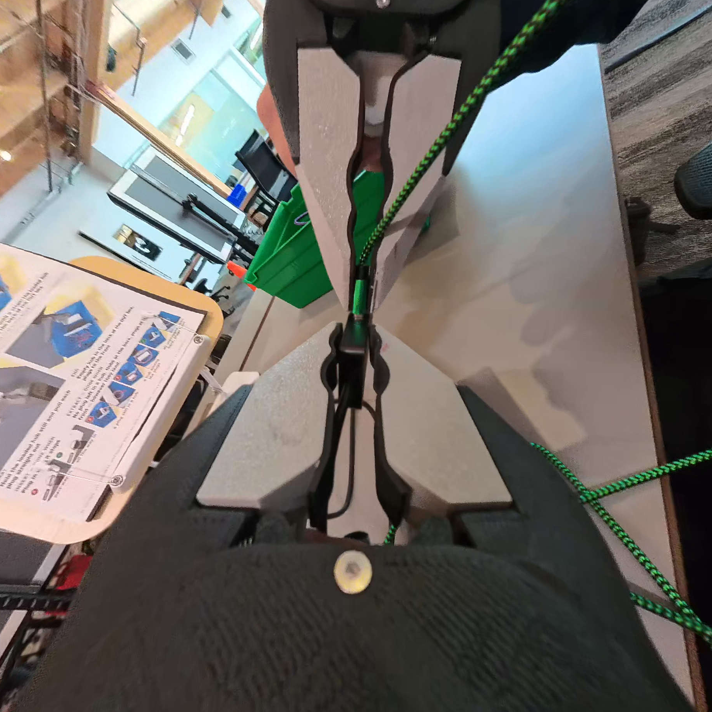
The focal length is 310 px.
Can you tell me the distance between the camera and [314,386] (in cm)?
9.4

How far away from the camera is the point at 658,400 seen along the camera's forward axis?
0.914 ft

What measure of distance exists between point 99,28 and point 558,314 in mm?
6492

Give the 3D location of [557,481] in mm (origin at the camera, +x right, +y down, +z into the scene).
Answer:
(44, 27, 68)

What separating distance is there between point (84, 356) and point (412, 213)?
47.4 centimetres

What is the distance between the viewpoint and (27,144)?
16.324 ft

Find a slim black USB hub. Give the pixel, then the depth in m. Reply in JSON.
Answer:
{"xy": [351, 368], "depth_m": 0.118}

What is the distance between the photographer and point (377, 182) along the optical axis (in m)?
0.331

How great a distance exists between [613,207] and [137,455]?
20.41 inches

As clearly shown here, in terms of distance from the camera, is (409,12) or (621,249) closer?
(409,12)

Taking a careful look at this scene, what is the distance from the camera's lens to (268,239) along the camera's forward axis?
0.551 m

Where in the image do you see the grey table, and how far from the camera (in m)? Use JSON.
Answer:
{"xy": [528, 264], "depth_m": 0.244}

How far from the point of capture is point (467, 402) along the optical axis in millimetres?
88

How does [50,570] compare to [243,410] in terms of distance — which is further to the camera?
[50,570]

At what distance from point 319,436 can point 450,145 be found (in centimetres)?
12.5

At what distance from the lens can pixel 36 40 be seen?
3.979 meters

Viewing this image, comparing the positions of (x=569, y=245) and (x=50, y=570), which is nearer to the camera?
(x=569, y=245)

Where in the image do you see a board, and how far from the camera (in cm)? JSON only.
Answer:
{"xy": [78, 385], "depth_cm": 39.7}

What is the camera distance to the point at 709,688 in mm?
113

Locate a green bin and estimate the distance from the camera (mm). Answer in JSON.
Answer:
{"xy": [291, 256], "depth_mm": 430}

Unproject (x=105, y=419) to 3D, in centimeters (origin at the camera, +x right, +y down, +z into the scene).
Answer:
(-31.4, 8.0, 39.2)

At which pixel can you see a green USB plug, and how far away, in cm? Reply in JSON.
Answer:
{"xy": [361, 294], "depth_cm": 14.1}
